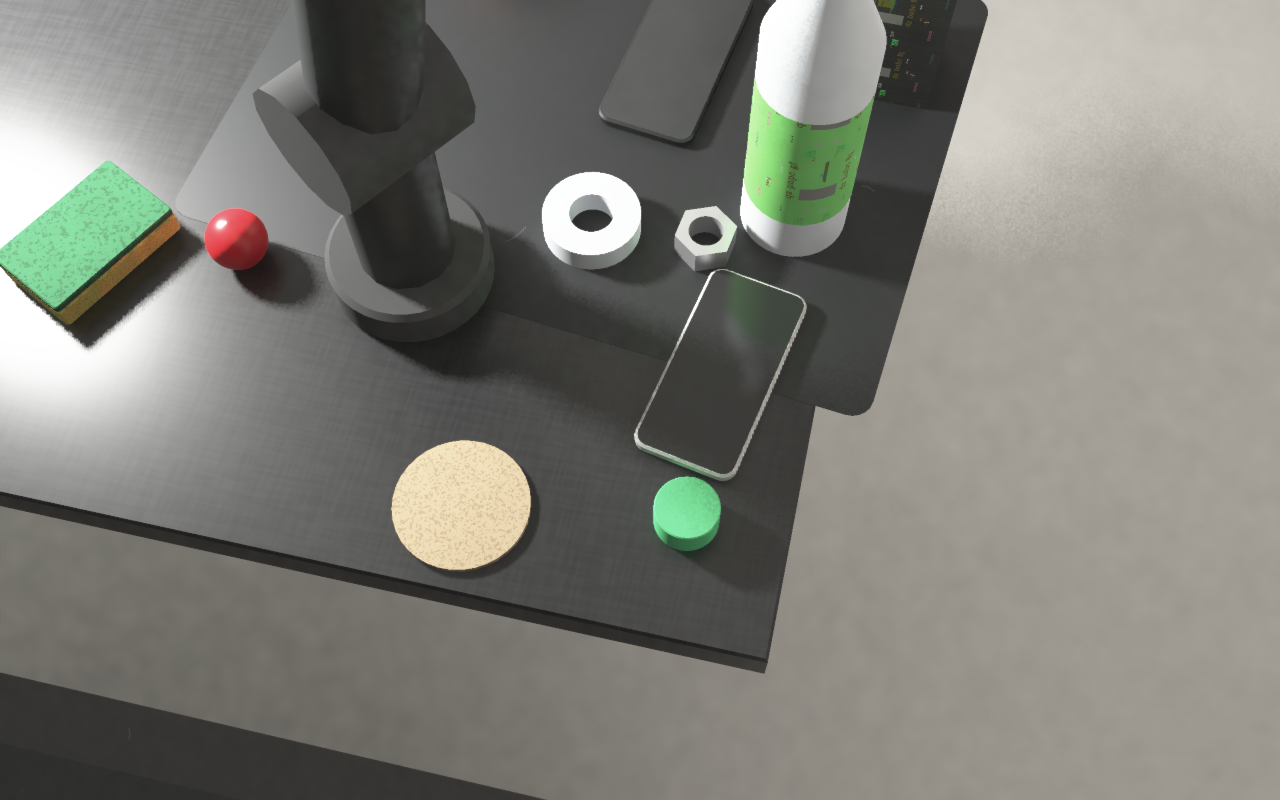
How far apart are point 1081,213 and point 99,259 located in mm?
1368

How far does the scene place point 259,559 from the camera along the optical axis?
882 millimetres

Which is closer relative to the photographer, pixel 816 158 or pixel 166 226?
pixel 816 158

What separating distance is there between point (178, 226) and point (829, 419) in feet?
3.169

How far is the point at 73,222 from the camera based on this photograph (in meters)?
0.945

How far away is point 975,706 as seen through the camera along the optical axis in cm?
156.6

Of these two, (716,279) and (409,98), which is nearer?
(409,98)

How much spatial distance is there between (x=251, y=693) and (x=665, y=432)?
2.927 feet

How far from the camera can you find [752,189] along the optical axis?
0.920 m

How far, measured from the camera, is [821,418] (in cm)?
173.0

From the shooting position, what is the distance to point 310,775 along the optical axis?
0.403 metres

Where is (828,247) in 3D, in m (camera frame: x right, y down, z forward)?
(0.135, -0.109, 0.963)

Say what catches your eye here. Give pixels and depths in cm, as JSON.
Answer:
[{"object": "sponge", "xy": [87, 241], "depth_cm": 93.8}]

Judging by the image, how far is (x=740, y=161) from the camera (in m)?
0.996

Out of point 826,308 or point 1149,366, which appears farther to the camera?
point 1149,366

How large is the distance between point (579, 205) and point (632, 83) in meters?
0.117

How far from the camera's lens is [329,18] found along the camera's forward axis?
2.103 feet

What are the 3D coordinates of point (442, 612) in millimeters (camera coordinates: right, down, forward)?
(-237, 255, 1619)
